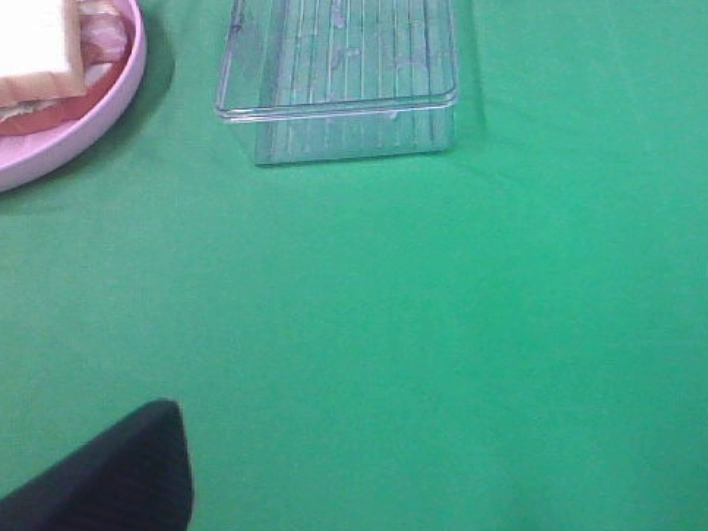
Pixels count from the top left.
Seen from the wrist camera, the plate @ (x=19, y=158) is offset from the fingertips by 23 centimeters to the left.
The remaining forward travel before the fingers are even with the plate @ (x=19, y=158) is 30 centimeters.
